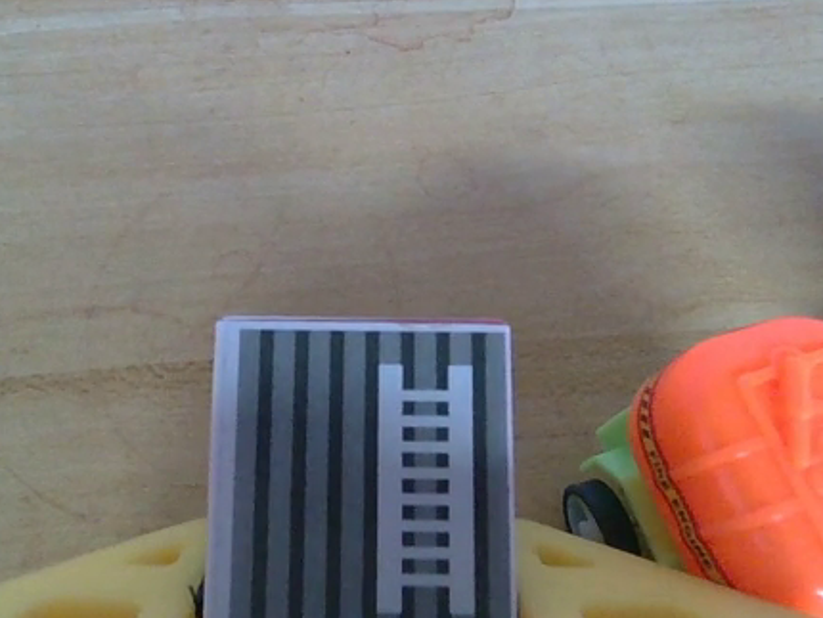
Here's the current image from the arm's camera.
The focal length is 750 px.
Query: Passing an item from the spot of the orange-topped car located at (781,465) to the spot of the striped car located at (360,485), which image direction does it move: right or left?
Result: left
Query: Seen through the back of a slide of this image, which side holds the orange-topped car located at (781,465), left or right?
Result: left
